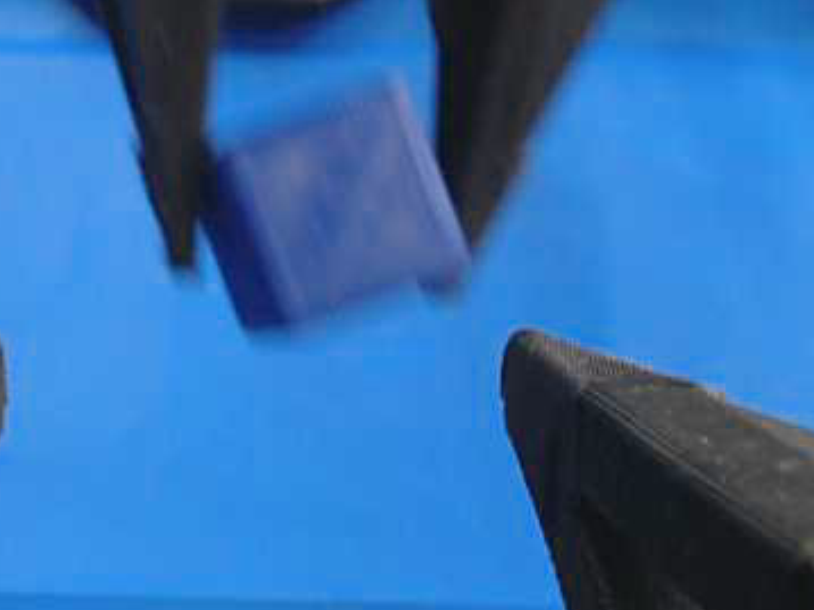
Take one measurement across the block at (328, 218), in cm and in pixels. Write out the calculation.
True size ~ 2.7 cm
Endpoints: (293, 119), (360, 307)
Size in the image = sqrt((360 - 293)**2 + (307 - 119)**2) = 200 px
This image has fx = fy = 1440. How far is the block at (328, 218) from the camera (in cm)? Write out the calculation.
Distance = focal length * true size / size in the image = 1440 * 2.7 / 200 = 19.4 cm
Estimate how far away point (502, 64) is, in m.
0.23
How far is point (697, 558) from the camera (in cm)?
10.9
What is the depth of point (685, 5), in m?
0.62
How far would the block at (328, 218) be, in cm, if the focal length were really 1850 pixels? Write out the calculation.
Distance = focal length * true size / size in the image = 1850 * 2.7 / 200 = 25.0 cm
